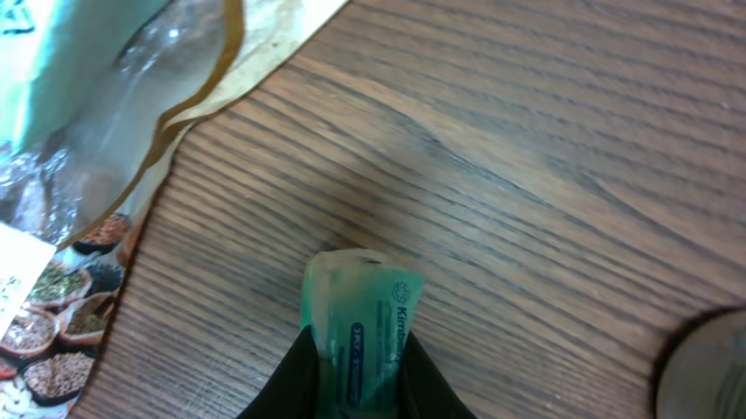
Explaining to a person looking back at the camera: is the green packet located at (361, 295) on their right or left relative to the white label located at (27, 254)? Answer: left
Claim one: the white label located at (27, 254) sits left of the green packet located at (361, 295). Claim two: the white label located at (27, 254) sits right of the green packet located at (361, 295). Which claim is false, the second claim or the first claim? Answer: the second claim
